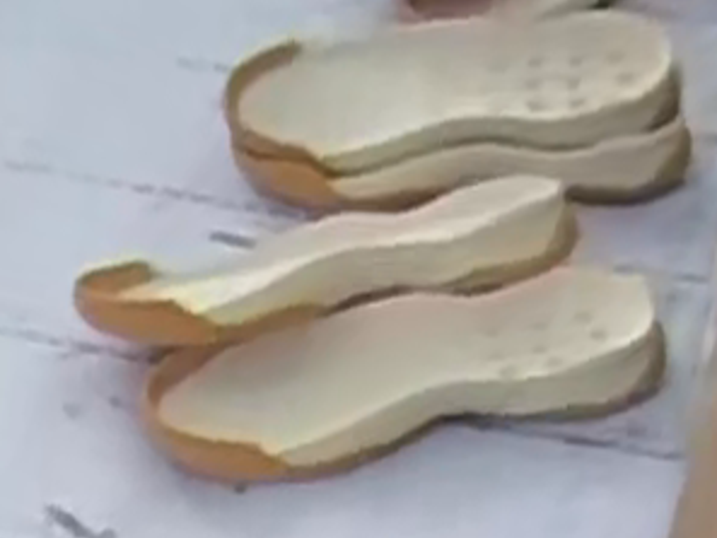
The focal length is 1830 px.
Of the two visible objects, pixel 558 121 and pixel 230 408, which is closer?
pixel 230 408

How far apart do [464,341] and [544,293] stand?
0.05 metres

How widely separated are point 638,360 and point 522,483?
0.09 meters

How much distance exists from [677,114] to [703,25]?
134 millimetres

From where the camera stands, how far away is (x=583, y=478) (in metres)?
0.82

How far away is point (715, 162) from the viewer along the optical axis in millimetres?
1017

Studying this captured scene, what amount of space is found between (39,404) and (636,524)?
284mm

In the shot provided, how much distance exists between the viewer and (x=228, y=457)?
83.0 centimetres

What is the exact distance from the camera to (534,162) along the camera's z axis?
3.197 ft

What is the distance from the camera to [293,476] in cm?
82.6

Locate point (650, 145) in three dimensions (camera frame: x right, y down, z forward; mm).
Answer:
(157, -66, 985)

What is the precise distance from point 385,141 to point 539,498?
0.861 feet

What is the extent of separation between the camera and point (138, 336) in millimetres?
864

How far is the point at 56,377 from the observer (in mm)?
881

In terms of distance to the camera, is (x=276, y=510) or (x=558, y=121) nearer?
(x=276, y=510)

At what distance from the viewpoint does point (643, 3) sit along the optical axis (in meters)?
1.13

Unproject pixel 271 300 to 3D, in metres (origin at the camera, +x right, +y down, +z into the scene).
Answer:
(-0.042, 0.015, 0.880)

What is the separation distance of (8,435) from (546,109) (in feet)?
1.14

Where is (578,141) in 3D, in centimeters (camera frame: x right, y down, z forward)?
(11.7, -6.8, 97.8)

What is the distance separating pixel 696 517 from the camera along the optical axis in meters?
0.74
